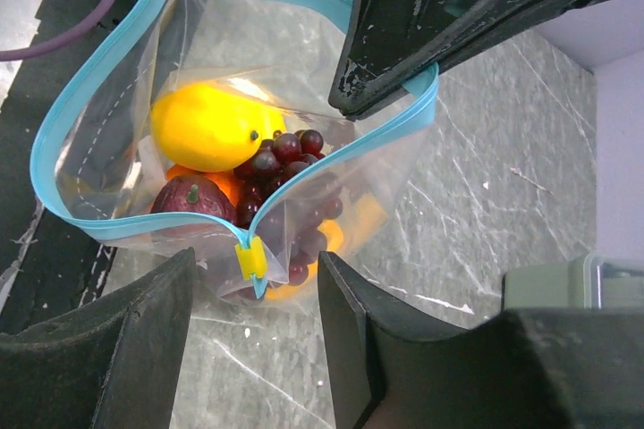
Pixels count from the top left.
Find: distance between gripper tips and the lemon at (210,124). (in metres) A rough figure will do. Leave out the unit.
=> 0.13
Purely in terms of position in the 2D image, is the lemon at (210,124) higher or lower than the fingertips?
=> higher
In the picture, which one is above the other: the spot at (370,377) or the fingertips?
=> the fingertips
